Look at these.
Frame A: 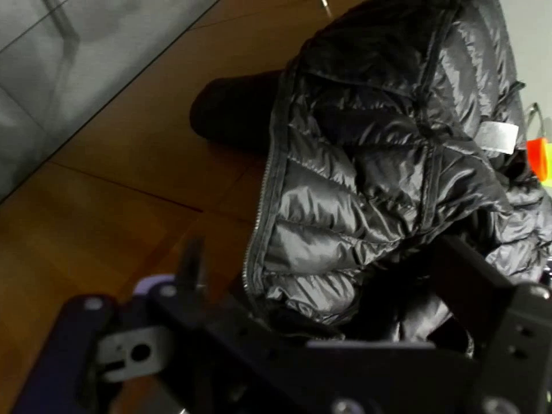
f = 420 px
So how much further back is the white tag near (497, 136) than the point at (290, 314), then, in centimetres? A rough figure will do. 18
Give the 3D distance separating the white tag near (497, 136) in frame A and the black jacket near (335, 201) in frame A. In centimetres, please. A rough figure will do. 27
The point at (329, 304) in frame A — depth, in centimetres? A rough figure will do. 38
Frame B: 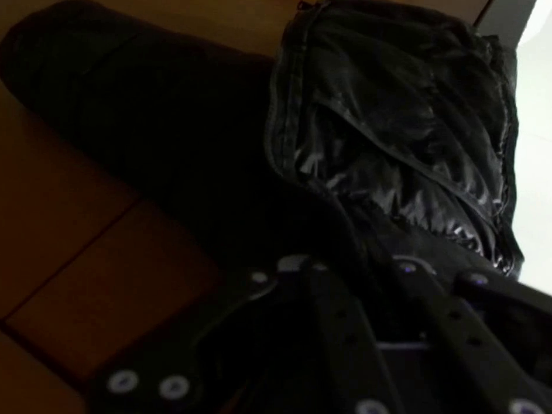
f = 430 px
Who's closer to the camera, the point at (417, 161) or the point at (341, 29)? point at (417, 161)
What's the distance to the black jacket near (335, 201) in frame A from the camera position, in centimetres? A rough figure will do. 34
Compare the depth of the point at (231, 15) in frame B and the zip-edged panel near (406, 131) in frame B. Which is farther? point at (231, 15) in frame B
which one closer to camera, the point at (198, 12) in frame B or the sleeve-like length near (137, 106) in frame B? sleeve-like length near (137, 106) in frame B
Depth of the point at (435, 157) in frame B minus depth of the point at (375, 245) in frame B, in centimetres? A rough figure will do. 6
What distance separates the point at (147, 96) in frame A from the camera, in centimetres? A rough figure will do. 92
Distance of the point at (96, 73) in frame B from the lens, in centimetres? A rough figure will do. 25
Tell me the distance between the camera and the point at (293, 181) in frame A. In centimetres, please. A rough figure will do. 33
